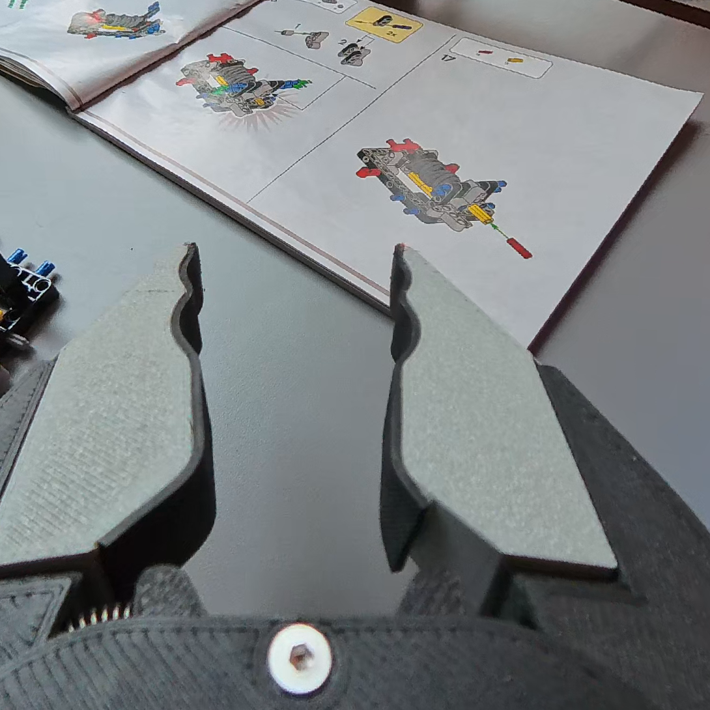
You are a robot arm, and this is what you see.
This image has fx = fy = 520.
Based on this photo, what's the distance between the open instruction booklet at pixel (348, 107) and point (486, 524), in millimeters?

251 mm

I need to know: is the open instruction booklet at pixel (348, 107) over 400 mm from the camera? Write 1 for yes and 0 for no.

0

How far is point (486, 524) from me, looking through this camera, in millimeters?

71 mm

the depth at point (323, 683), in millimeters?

53 mm

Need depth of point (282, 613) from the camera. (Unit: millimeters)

158 mm

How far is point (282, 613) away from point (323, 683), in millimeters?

114 mm

